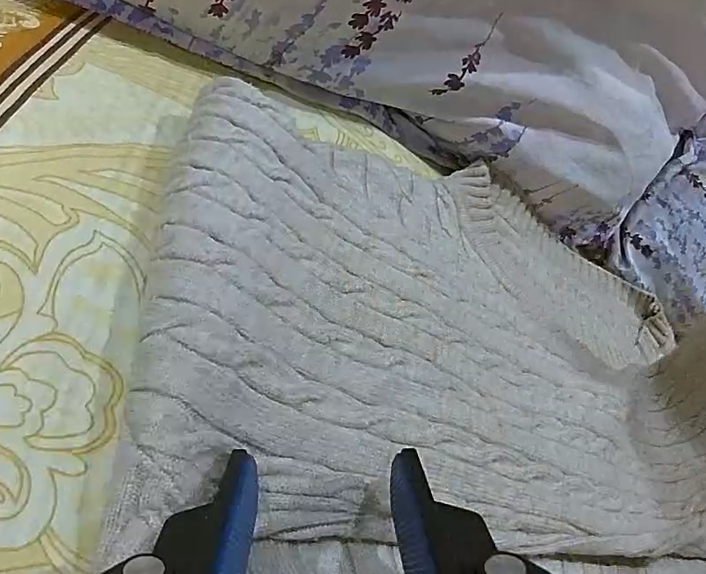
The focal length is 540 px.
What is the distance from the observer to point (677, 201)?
332mm

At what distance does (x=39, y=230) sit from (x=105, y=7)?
146 millimetres

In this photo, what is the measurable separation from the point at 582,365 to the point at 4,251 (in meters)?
0.252

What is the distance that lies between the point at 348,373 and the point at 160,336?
0.191ft

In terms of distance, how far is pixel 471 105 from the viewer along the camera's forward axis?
0.262 meters

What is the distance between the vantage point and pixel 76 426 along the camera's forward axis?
0.361 ft

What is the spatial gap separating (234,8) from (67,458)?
195 mm

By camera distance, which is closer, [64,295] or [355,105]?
[64,295]

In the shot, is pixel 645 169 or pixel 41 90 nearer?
pixel 41 90

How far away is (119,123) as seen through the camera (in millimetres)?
180

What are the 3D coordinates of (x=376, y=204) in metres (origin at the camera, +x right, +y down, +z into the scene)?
(0.010, -0.033, 0.218)

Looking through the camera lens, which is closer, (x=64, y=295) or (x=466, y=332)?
(x=64, y=295)

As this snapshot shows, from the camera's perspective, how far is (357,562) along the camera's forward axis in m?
0.124

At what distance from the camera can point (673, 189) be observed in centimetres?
33.4

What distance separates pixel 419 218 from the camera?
234mm

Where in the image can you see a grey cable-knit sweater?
(370, 323)

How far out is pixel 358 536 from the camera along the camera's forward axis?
128mm

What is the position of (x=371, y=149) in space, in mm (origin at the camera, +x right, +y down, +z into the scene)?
(10, -67, 259)
